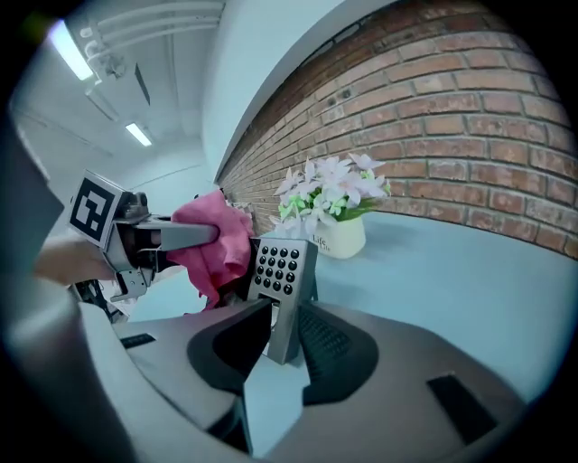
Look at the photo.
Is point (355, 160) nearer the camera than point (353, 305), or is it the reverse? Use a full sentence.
Point (355, 160) and point (353, 305) differ in depth, and the closer of them is point (353, 305).
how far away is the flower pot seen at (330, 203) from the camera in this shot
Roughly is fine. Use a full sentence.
Measured from the camera, the flower pot seen at (330, 203) is 19 centimeters away.
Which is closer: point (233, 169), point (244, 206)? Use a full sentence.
Between point (233, 169) and point (244, 206), the one that comes first in depth is point (244, 206).
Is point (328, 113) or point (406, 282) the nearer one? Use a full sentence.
Comparing point (328, 113) and point (406, 282), the smaller distance from the camera belongs to point (406, 282).
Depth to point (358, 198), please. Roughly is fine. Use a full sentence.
Along the camera's viewing axis, point (358, 198) is 18 centimeters out.
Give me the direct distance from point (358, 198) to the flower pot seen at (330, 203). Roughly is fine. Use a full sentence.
distance from point (358, 198) to the flower pot seen at (330, 203) is roughly 4 centimeters
